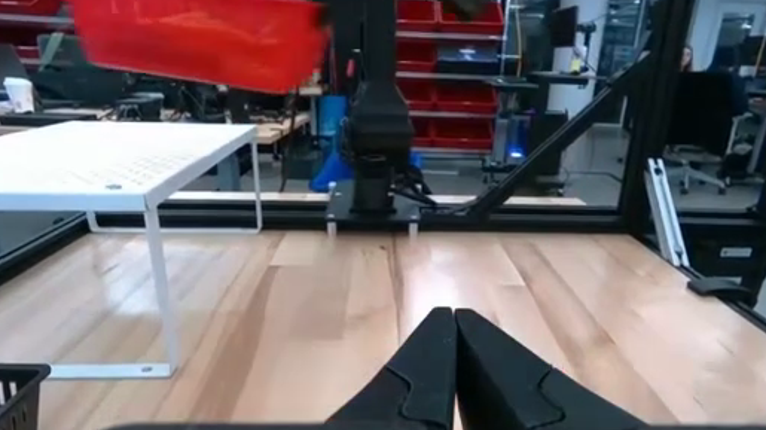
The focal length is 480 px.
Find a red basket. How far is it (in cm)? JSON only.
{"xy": [177, 29], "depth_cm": 28.9}
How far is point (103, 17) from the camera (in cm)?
29.0
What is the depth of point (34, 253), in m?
0.519
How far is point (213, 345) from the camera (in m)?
0.387
